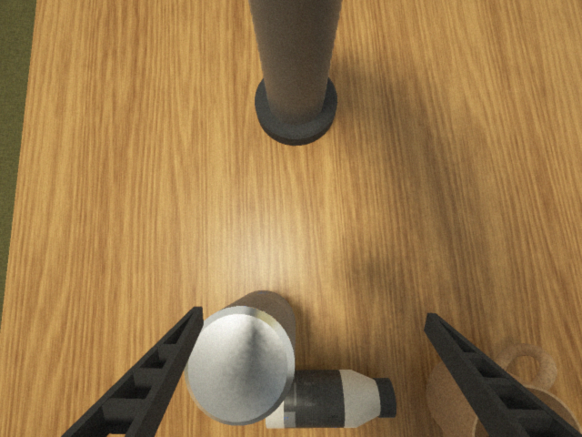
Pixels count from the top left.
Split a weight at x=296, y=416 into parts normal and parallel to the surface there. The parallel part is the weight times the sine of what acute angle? 14°
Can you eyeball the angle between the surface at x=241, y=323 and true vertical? 90°
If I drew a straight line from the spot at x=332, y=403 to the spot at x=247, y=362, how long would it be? 112 mm
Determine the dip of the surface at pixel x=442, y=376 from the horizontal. 88°
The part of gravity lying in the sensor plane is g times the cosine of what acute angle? 80°
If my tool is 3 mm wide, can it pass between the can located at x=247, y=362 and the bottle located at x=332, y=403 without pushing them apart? yes
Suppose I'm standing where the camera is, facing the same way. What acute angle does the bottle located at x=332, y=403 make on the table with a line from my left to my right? 1°
